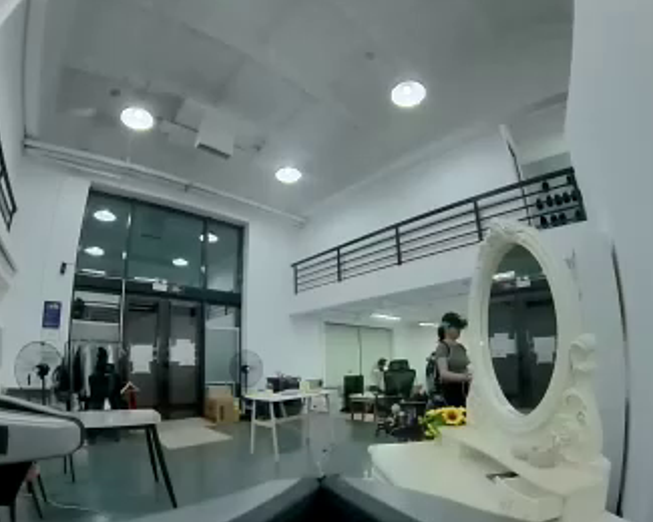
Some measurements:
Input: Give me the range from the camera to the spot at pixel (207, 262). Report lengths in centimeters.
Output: 573.1 centimeters
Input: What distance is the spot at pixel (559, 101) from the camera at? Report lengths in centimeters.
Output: 398.0 centimeters
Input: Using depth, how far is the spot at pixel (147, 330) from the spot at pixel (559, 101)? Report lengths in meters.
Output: 7.504 meters
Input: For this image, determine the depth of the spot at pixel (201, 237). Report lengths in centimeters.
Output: 578.9 centimeters
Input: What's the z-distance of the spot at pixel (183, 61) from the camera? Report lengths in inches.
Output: 148.0 inches
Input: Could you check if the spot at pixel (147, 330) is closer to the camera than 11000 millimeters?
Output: yes
